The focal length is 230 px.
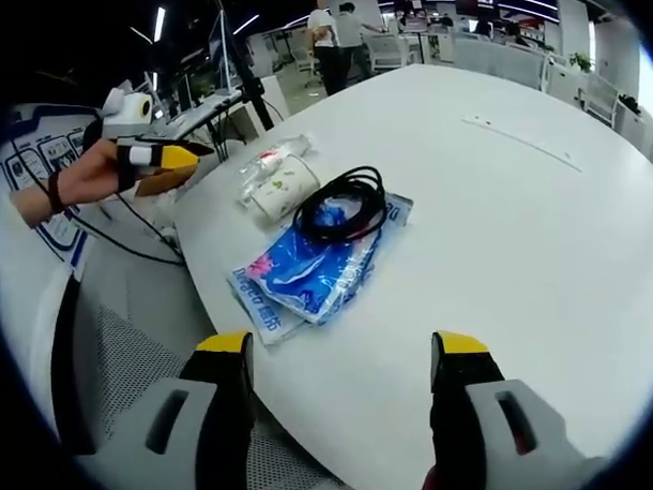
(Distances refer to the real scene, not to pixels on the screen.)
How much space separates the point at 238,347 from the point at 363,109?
57.1 centimetres

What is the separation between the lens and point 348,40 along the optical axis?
6.583ft

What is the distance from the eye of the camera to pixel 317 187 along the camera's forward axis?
30.0 cm

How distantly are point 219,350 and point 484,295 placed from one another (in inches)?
8.50

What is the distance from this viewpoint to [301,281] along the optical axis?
0.21 meters

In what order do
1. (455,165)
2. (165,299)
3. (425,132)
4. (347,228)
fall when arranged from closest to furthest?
(347,228) < (165,299) < (455,165) < (425,132)

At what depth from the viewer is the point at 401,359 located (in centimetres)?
16.8

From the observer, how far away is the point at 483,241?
205 mm

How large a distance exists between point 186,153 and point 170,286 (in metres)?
0.19

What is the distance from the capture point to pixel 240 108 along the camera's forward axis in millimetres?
1501

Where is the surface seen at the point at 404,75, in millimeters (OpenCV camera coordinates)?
(294, -649, 651)

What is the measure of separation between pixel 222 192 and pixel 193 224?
91 mm

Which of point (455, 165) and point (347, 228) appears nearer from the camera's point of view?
point (347, 228)

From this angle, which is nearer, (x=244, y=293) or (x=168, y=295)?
(x=244, y=293)

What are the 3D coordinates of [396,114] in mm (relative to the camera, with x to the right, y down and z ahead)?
(158, -296, 433)

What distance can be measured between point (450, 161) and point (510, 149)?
14.1 centimetres

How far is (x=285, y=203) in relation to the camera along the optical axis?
0.29 meters

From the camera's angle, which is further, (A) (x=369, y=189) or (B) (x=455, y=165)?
(B) (x=455, y=165)

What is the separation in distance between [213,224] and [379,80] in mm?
736

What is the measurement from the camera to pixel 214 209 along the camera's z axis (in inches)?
15.47

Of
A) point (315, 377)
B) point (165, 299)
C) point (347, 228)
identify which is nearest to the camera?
point (315, 377)

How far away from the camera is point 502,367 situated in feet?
0.42

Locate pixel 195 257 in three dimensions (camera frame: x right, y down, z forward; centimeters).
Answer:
(-21.5, 2.3, 32.6)
